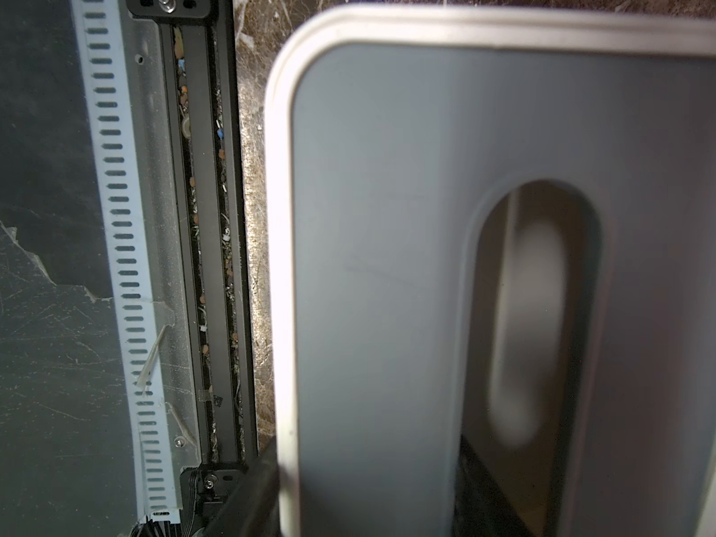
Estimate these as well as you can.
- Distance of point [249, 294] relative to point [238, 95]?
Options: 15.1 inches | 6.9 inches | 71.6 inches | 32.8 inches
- 6.9 inches
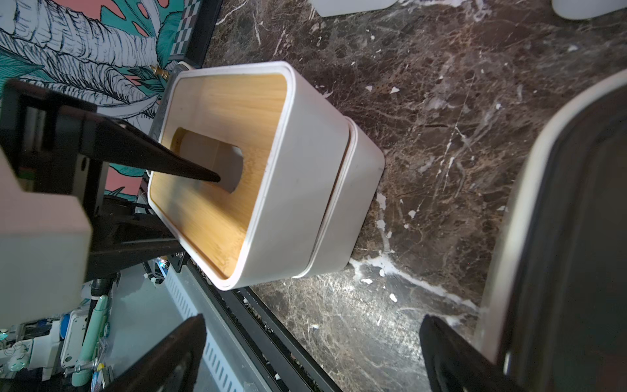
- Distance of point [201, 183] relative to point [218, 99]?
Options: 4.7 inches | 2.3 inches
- 2.3 inches
